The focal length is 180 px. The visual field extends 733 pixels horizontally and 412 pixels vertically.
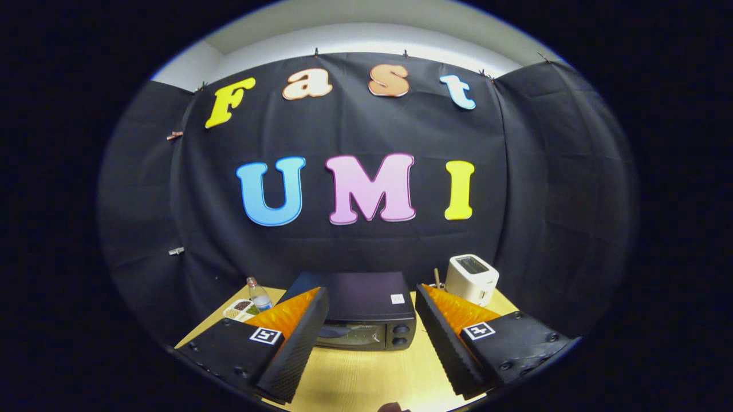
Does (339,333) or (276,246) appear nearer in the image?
(339,333)

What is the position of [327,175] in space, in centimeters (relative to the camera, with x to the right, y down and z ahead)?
(-19.1, -16.2, 76.4)

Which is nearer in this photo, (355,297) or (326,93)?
(355,297)

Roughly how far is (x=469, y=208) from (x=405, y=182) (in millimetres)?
364

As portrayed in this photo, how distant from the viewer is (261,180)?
739mm

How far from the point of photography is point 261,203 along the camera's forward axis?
0.755 m

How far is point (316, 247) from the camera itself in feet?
2.647

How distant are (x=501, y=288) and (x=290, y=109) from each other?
166.5 cm

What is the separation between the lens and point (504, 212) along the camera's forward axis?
0.844 meters

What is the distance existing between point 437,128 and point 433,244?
64.3 cm

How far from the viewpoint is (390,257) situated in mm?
836

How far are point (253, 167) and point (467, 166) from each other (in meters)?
1.032

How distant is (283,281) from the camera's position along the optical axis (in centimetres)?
82.1

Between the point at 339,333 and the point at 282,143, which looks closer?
the point at 339,333

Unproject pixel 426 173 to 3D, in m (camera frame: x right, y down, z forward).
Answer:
(0.244, -0.182, 0.790)

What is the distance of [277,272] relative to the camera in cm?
81.2

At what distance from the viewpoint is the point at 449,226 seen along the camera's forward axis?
0.836m
